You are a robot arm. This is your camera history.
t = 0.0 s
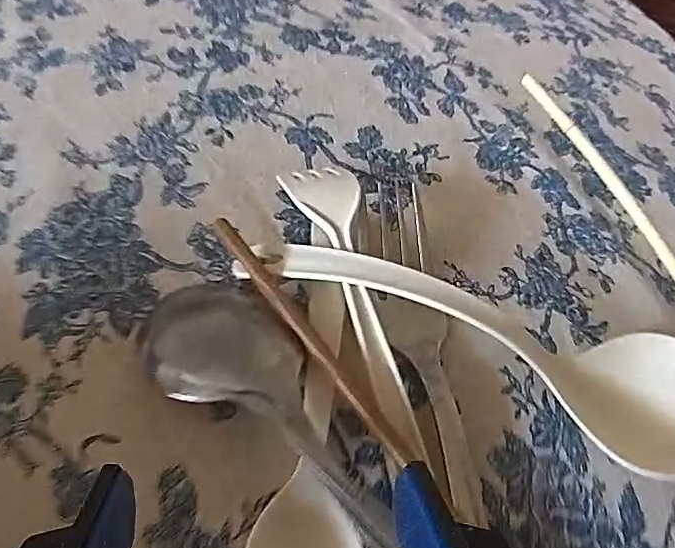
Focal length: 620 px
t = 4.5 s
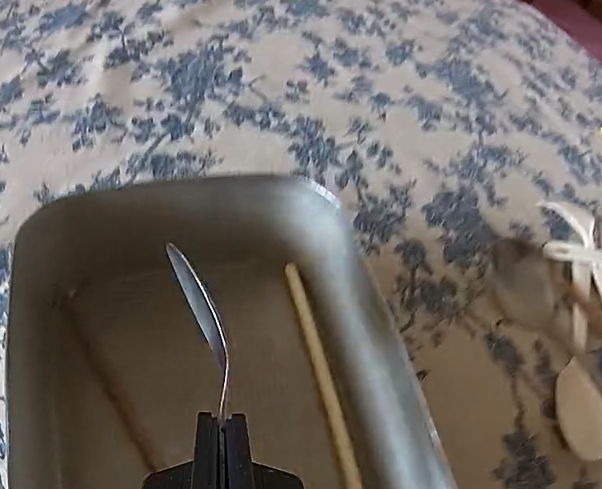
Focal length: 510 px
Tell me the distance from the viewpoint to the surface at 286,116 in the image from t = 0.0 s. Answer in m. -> approx. 0.251 metres
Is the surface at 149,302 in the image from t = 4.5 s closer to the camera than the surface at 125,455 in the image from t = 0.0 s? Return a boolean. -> false
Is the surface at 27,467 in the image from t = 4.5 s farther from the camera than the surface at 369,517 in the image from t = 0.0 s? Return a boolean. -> false
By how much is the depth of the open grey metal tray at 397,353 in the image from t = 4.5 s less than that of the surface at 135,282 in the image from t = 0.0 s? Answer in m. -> 0.032 metres
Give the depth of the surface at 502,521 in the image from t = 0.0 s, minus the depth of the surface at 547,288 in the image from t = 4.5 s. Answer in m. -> -0.106 metres
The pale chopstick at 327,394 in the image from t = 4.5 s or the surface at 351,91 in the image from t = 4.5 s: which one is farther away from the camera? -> the surface at 351,91 in the image from t = 4.5 s
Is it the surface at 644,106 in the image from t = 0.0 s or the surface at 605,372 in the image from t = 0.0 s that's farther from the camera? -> the surface at 644,106 in the image from t = 0.0 s
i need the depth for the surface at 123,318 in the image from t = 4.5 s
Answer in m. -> approx. 0.202 metres
